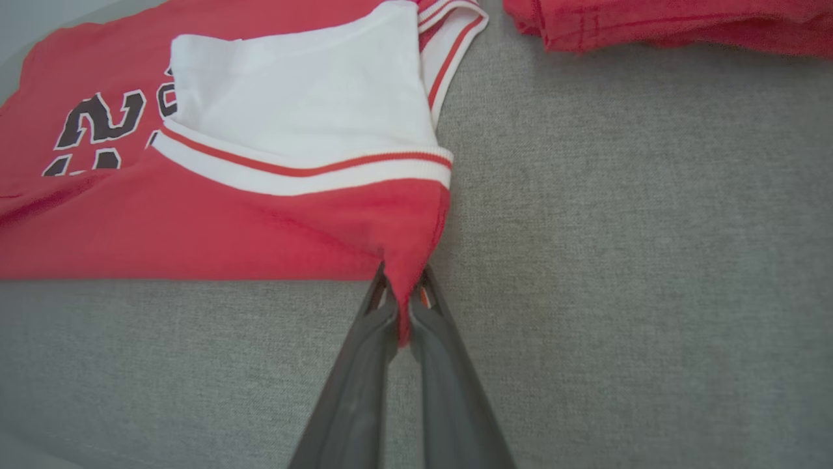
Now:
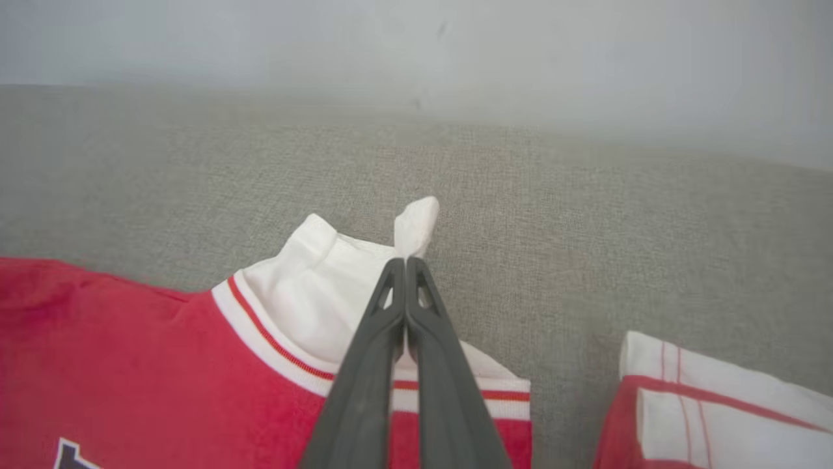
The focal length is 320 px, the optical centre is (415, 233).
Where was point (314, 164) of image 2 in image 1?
out of view
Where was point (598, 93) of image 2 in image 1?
out of view
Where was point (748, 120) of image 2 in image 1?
out of view
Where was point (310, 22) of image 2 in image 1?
out of view
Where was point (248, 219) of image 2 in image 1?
out of view
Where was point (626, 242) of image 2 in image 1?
out of view
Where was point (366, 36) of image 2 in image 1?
out of view
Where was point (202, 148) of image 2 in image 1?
out of view
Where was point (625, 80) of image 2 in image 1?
out of view
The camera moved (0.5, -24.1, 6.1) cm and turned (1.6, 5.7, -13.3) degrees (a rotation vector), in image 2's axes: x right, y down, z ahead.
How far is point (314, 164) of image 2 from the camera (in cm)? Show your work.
Same point in image 1: out of view, so can't triangulate
Depth ≈ 22.0 cm
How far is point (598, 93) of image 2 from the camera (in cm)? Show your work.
Same point in image 1: out of view, so can't triangulate
Depth ≈ 33.8 cm
